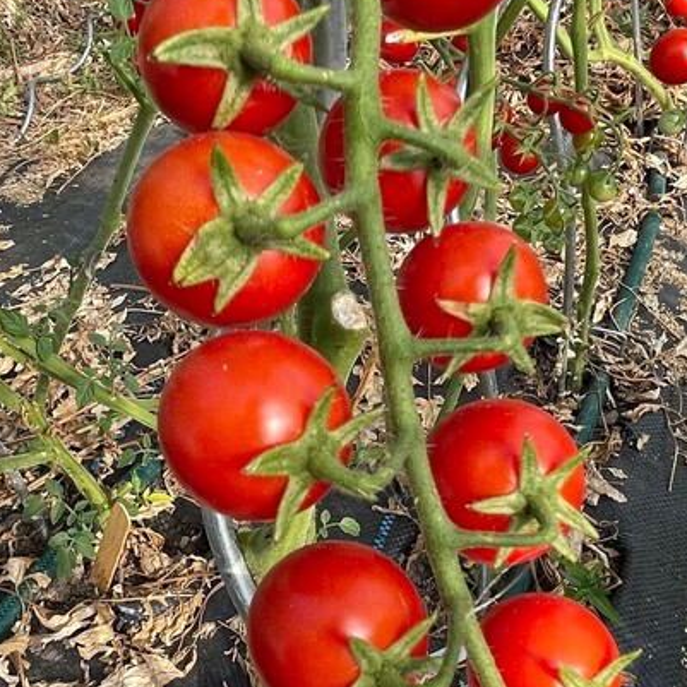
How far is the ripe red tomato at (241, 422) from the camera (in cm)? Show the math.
Endpoints: (303, 343), (189, 494)
True span ≈ 2.9 cm
Apparent span = sqrt((303 - 189)^2 + (494 - 343)^2) = 189 px
Focal length ≈ 950 px
Distance = focal length * true span / apparent span = 950 * 2.9 / 189 = 14.6 cm
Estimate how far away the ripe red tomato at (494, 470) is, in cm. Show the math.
Endpoints: (430, 467), (584, 467)
True span ≈ 2.6 cm
Apparent span = 584 - 430 = 154 px
Distance = focal length * true span / apparent span = 950 * 2.6 / 154 = 16.0 cm
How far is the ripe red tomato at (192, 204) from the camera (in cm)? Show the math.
Endpoints: (224, 131), (224, 328)
True span ≈ 2.9 cm
Apparent span = 328 - 131 = 197 px
Distance = focal length * true span / apparent span = 950 * 2.9 / 197 = 14.0 cm
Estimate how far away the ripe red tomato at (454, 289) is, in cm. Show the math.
Endpoints: (398, 276), (506, 360)
True span ≈ 2.4 cm
Apparent span = sqrt((506 - 398)^2 + (360 - 276)^2) = 137 px
Distance = focal length * true span / apparent span = 950 * 2.4 / 137 = 16.6 cm
